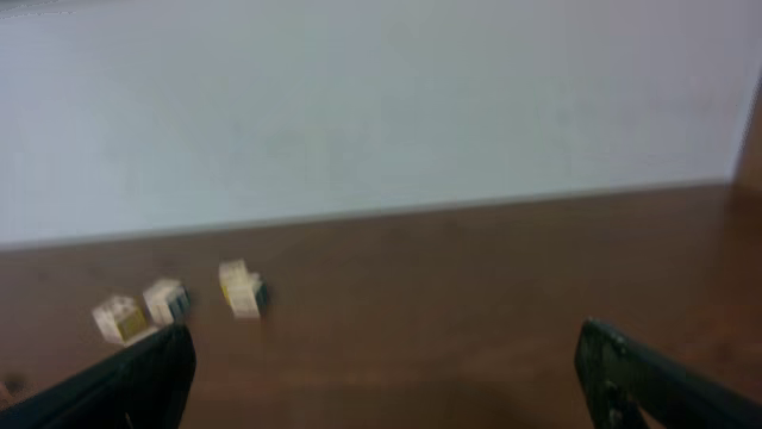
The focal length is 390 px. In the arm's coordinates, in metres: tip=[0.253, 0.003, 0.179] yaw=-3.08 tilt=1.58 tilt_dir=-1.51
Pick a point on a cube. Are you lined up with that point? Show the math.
Cube: pixel (120, 321)
Going straight down, the gripper lands: below the image
Offset right in the image ≈ -0.290 m
Offset up in the image ≈ 0.241 m
Image right, in the arm's axes = (cos(yaw), sin(yaw)) = (cos(-3.08), sin(-3.08)) = (-0.998, -0.062)
Image up, in the arm's axes = (-sin(yaw), cos(yaw)) = (0.062, -0.998)
Move = offset right * image right + offset up * image up = -0.290 * (-0.998, -0.062) + 0.241 * (0.062, -0.998) = (0.304, -0.223) m
Target = tip + move = (0.253, 0.003) + (0.304, -0.223) = (0.557, -0.220) m
Length of the move = sqrt(0.304^2 + (-0.223)^2) = 0.377 m
Lined up (within 0.02 m)? 0.377 >= 0.02, so no
